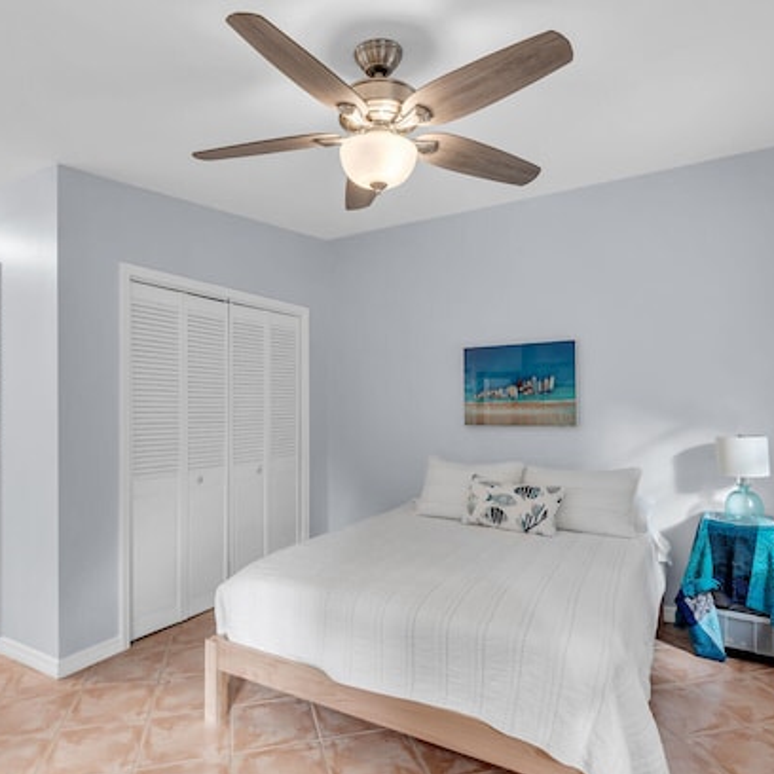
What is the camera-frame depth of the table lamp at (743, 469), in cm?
282.2
